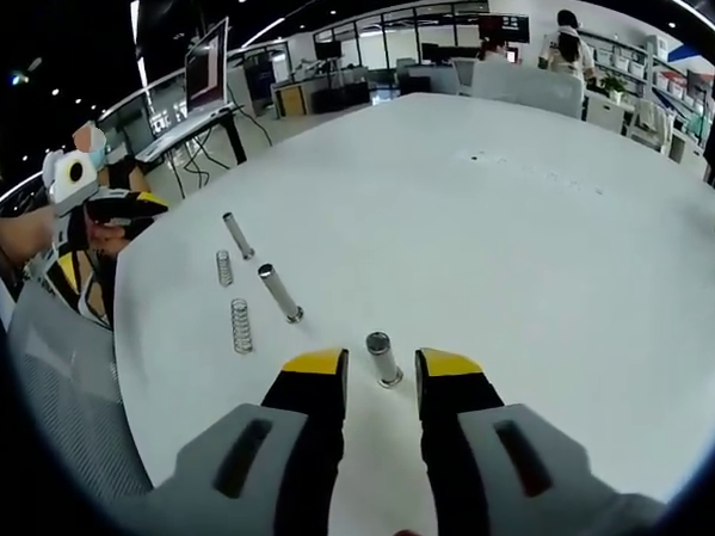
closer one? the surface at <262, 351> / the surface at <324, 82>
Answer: surface at <262, 351>
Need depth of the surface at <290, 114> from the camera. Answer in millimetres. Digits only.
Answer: 4071
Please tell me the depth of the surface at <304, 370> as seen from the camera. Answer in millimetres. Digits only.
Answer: 91
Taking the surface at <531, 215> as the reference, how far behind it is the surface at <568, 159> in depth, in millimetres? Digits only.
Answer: 119
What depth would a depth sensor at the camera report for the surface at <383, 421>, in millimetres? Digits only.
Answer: 138
